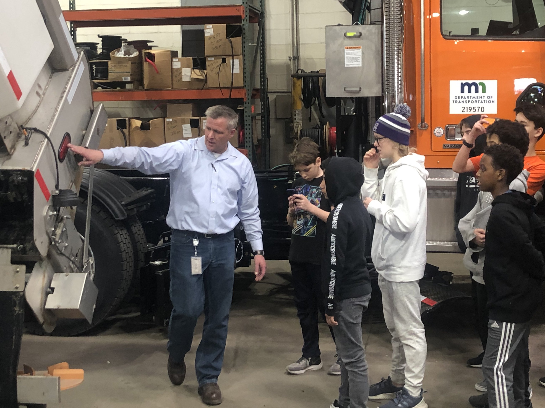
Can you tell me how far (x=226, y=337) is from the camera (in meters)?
3.15

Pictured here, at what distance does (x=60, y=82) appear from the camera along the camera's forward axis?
2500 millimetres

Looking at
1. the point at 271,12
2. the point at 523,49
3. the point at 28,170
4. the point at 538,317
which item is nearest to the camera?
the point at 28,170

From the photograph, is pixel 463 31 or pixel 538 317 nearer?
pixel 463 31

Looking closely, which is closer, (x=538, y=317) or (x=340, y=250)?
(x=340, y=250)

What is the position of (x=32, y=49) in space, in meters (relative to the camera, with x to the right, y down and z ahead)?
(-0.94, -0.61, 2.15)

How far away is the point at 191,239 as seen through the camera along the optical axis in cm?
300

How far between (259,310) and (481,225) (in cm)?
223

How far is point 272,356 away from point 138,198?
146 cm

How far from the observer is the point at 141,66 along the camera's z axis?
195 inches

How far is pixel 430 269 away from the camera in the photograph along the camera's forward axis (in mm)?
4286

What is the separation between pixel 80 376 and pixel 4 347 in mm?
337

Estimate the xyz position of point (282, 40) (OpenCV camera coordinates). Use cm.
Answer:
(14, -220, 734)

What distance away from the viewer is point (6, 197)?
2.05 m

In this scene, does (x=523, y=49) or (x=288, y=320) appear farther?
(x=288, y=320)

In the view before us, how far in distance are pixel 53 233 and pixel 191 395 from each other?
4.34 ft

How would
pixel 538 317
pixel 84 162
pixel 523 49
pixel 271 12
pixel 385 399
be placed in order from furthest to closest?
1. pixel 271 12
2. pixel 538 317
3. pixel 523 49
4. pixel 385 399
5. pixel 84 162

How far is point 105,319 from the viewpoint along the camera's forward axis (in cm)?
396

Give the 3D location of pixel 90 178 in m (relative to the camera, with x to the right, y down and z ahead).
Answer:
(-0.94, -0.13, 2.81)

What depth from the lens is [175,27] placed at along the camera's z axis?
7.26m

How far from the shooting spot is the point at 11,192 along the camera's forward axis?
2057 millimetres

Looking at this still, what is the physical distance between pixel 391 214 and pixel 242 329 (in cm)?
196

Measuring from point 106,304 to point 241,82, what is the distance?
210 cm
